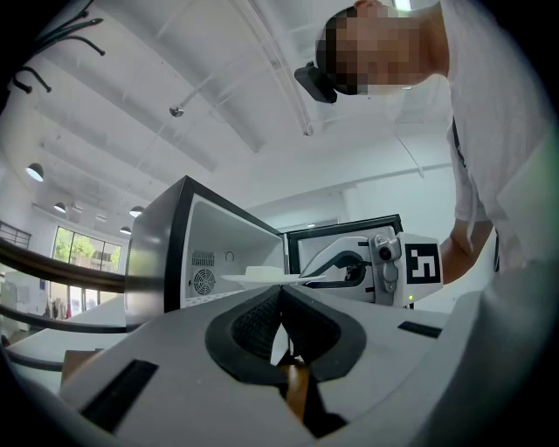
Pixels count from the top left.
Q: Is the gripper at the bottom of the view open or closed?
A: The gripper looks closed, with its two dark fingertips meeting at the front.
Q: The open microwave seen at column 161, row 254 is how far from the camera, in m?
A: 0.141
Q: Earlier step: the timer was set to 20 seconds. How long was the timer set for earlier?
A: 20 seconds
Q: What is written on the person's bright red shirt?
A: The shirt is white, not red.
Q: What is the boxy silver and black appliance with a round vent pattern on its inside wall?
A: It is a microwave.
